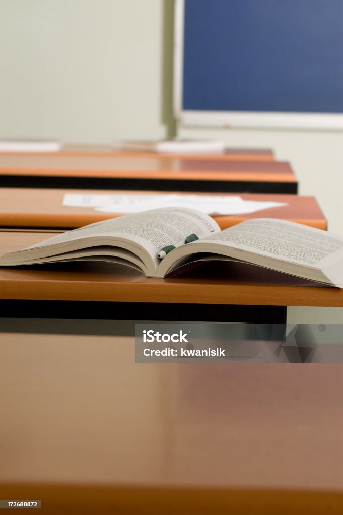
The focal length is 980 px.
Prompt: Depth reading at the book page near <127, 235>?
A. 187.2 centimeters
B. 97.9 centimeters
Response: B

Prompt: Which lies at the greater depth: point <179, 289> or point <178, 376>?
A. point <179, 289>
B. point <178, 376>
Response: A

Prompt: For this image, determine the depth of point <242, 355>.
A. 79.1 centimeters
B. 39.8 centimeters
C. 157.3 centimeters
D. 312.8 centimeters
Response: A

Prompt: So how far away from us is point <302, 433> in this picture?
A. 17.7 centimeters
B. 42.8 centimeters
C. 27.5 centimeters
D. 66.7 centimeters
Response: D

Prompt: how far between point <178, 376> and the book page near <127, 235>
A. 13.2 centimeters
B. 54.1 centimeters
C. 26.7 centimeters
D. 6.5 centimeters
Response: C

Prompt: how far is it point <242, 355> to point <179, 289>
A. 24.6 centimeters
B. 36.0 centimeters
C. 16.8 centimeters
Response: C

